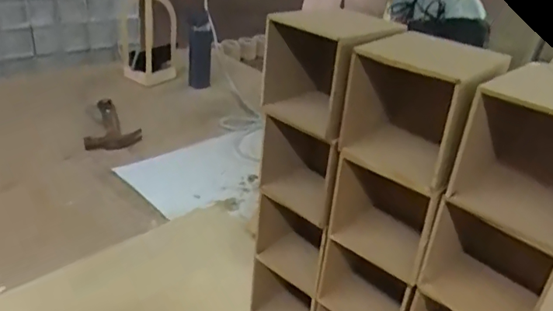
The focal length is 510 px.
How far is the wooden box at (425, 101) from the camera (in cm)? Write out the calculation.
Edge pixels: (441, 38), (381, 175)
Real span ~ 15.2 cm
Span in the image = sqrt((441 - 381)**2 + (175 - 38)**2) = 150 px
Distance from the camera = focal length * real span / span in the image = 510 * 15.2 / 150 = 51.7 cm
